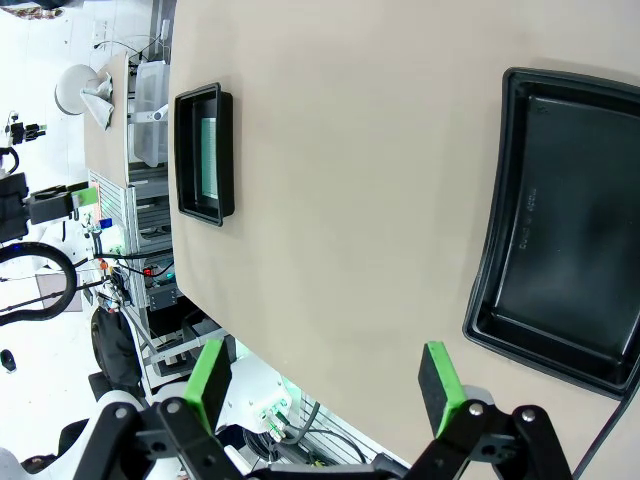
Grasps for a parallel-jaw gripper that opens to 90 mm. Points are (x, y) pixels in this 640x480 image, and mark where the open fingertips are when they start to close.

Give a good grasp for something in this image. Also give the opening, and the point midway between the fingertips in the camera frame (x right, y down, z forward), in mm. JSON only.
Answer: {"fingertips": [[213, 114], [215, 72]], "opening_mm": 61, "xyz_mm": [-147, -218, 454]}

